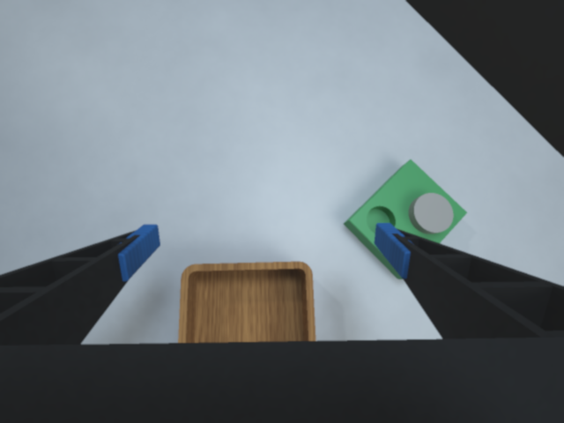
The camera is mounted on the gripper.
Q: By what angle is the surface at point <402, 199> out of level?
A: 0 degrees
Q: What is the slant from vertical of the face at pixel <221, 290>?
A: 90 degrees
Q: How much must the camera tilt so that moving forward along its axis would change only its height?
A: 13 degrees
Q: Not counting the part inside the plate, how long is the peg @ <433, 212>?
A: 0.8 centimetres
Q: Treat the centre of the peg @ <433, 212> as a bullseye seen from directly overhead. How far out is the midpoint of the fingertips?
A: 12.5 centimetres
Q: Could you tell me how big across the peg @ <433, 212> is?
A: 3.0 centimetres
